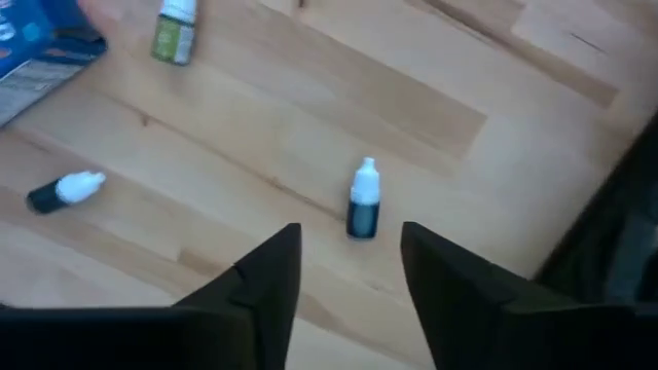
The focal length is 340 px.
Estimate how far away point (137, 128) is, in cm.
21.1
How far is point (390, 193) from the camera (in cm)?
21.1
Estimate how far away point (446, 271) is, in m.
0.075
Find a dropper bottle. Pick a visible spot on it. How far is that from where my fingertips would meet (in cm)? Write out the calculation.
Where the fingertips would meet: pixel (360, 240), depth ≈ 10.9 cm
Dropper bottle: pixel (364, 194), depth ≈ 19.6 cm
Ahead = object depth - fingertip depth = 19.6 - 10.9 = 8.7 cm
Right of the fingertips ≈ 1.1 cm
Down from the fingertips ≈ -1.2 cm
Straight-line distance = √(ahead² + right² + down²) = √(8.7² + 1.1² + (-1.2)²) = 8.9 cm
